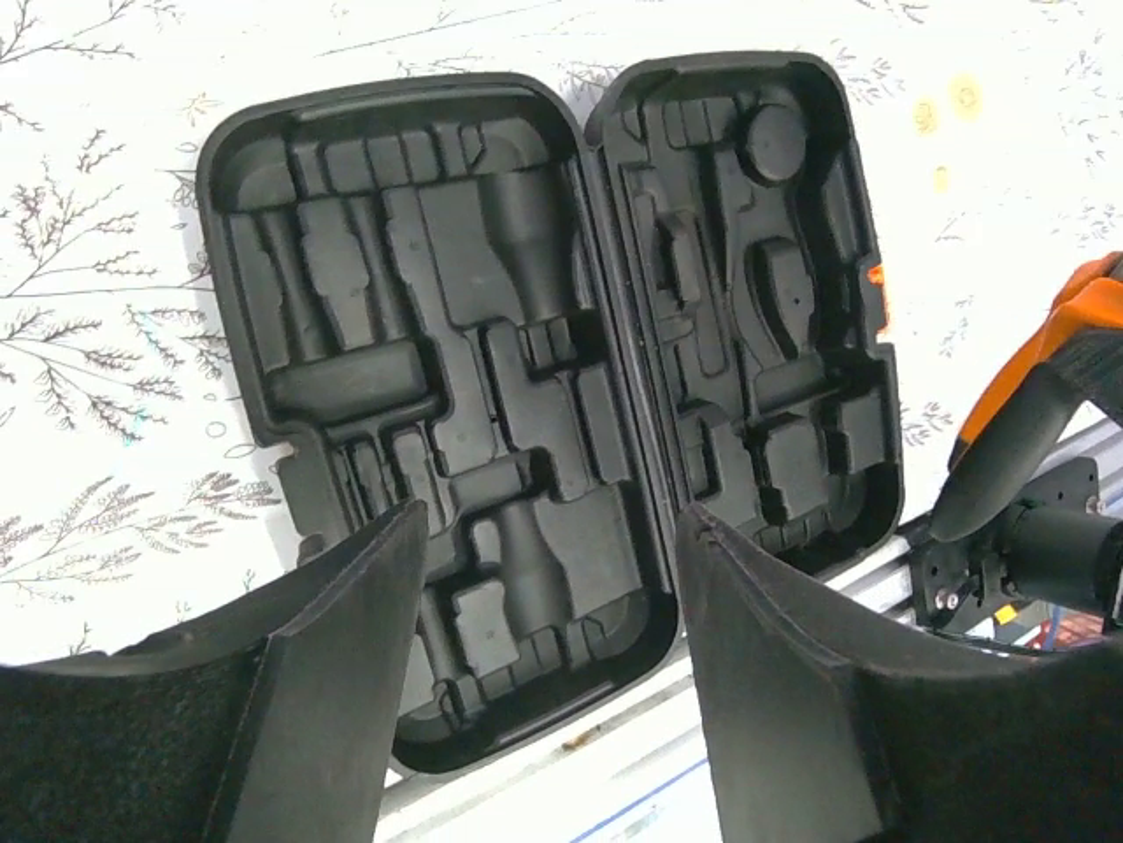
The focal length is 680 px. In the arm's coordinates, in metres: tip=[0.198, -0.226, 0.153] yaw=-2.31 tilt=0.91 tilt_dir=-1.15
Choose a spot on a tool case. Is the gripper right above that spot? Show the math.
Tool case: pixel (529, 324)
Spot straight below the gripper: (410, 461)
Error right in the image ≈ 0.052 m
Error up in the image ≈ 0.053 m
Image right, in the arm's axes = (cos(yaw), sin(yaw)) = (cos(-2.31), sin(-2.31)) = (-0.674, -0.739)
Image up, in the arm's axes = (-sin(yaw), cos(yaw)) = (0.739, -0.674)
Move = error right × image right + error up × image up = 0.052 × (-0.674, -0.739) + 0.053 × (0.739, -0.674) = (0.004, -0.074) m
Target = tip + move = (0.198, -0.226) + (0.004, -0.074) = (0.202, -0.300) m
Length of the move = √(0.004² + (-0.074)²) = 0.074 m
Lined up (within 0.02 m)? 0.074 ≥ 0.02, so no
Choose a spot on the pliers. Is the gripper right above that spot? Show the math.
Pliers: pixel (1071, 364)
Spot straight below the gripper: (410, 461)
Error right in the image ≈ 0.137 m
Error up in the image ≈ 0.034 m
Image right, in the arm's axes = (cos(yaw), sin(yaw)) = (cos(-2.31), sin(-2.31)) = (-0.674, -0.739)
Image up, in the arm's axes = (-sin(yaw), cos(yaw)) = (0.739, -0.674)
Move = error right × image right + error up × image up = 0.137 × (-0.674, -0.739) + 0.034 × (0.739, -0.674) = (-0.067, -0.124) m
Target = tip + move = (0.198, -0.226) + (-0.067, -0.124) = (0.131, -0.350) m
Length of the move = √((-0.067)² + (-0.124)²) = 0.141 m
Lined up (within 0.02 m)? 0.141 ≥ 0.02, so no
